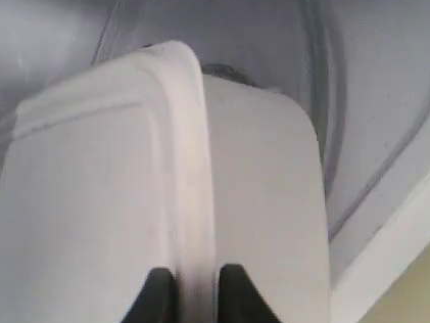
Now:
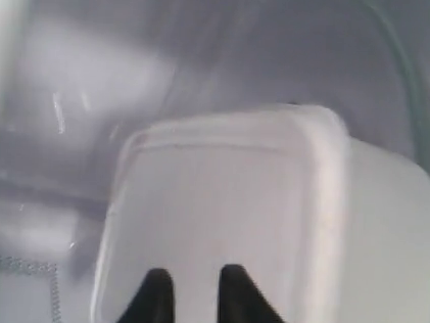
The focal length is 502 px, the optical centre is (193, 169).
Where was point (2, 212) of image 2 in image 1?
out of view
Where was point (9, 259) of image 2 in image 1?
out of view
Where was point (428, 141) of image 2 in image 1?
[331, 78]
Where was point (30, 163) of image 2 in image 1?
out of view
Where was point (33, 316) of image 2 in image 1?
out of view
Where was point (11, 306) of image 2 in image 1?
out of view
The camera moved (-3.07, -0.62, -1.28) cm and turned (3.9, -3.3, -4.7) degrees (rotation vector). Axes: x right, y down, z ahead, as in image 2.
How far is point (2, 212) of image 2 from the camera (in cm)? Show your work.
In image 1: out of view, so can't triangulate
Estimated depth ≈ 40.2 cm
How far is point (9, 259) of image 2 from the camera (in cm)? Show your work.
In image 1: out of view, so can't triangulate
Estimated depth ≈ 38.8 cm
